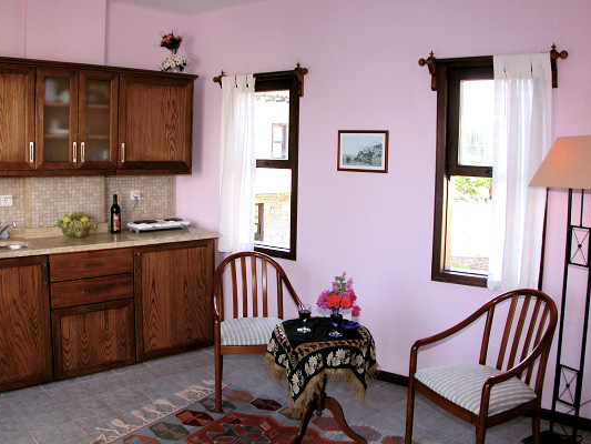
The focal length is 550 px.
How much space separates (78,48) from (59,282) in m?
1.78

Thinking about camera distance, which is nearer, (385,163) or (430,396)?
(430,396)

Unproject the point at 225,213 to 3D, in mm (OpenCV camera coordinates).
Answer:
(-560, -67, 4443)

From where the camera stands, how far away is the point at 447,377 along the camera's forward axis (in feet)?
9.05

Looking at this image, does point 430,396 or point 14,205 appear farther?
point 14,205

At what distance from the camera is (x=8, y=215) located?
4005 mm

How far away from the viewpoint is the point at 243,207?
4.34m

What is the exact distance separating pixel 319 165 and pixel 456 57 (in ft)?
3.89

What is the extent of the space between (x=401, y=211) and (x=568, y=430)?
5.23 feet

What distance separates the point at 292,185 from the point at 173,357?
1.58 metres

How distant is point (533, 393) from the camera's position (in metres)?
2.67

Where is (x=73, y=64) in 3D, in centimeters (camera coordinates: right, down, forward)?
(-154, -109, 383)

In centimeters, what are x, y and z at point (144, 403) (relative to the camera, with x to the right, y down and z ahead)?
(-93, 112, 343)

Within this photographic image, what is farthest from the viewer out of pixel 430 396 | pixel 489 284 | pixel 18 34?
pixel 18 34

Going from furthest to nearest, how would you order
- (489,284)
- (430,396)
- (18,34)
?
(18,34) → (489,284) → (430,396)

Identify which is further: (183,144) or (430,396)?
(183,144)

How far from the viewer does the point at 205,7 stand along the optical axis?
14.7 feet

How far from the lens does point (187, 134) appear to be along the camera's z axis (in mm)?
4463

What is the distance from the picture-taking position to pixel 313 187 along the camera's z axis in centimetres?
407

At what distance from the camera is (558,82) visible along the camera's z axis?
3.10 m

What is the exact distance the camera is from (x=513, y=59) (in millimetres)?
3160

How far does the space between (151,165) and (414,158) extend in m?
2.02

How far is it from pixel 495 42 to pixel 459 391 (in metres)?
2.00
